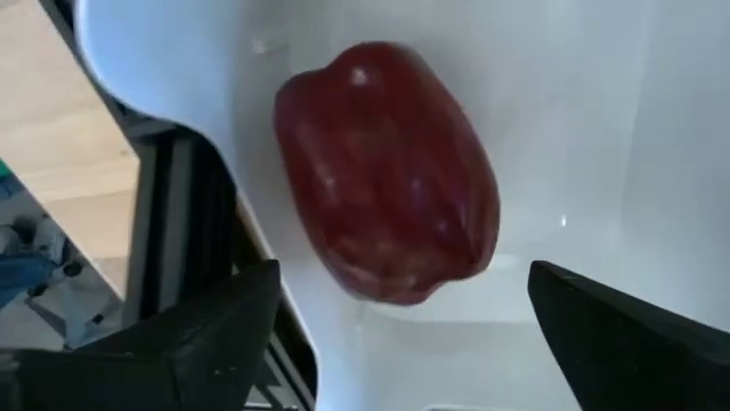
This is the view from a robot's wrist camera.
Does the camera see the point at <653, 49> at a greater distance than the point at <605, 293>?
yes

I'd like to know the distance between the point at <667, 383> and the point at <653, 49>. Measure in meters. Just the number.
0.13

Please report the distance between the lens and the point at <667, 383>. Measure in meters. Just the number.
0.06

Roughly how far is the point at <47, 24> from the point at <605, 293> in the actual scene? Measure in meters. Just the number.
0.25

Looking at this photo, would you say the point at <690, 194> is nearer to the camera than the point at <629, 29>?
no

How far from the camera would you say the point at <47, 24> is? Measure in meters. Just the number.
0.18

